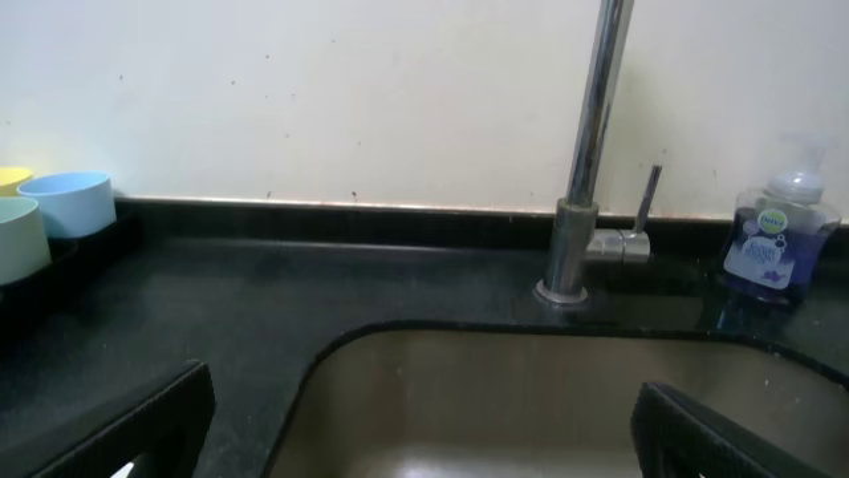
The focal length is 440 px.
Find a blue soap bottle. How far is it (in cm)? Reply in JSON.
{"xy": [785, 223], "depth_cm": 41.5}
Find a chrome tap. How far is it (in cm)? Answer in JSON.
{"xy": [581, 243], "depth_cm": 39.5}
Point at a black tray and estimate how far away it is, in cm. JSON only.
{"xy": [36, 294], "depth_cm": 37.2}
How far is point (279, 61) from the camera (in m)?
0.442
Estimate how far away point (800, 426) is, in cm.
37.3
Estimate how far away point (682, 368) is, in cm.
40.3
